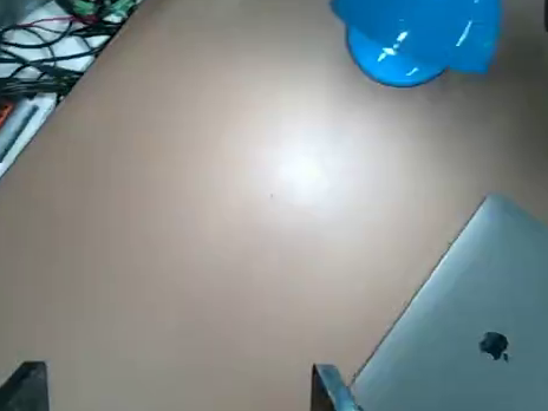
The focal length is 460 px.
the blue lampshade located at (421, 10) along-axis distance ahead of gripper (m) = 0.14
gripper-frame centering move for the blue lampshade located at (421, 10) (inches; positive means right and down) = [5, -6]
